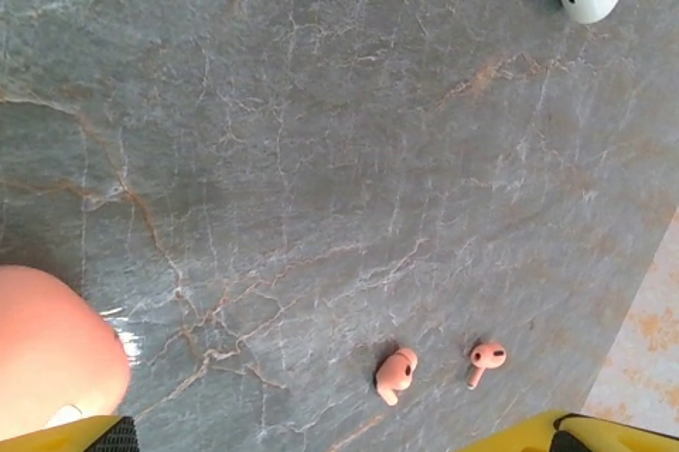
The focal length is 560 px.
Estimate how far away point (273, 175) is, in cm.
16.3
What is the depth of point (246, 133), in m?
0.15
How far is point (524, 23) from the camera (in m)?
0.23
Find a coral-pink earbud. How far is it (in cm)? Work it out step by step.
Pixel: (396, 369)
Edges: (380, 395), (412, 350)
Apparent size = sqrt((412 - 380)^2 + (395 - 350)^2) = 55 px
Actual size ≈ 2.6 cm
Distance from the camera = focal length * actual size / apparent size = 560 * 2.6 / 55 = 26.5 cm
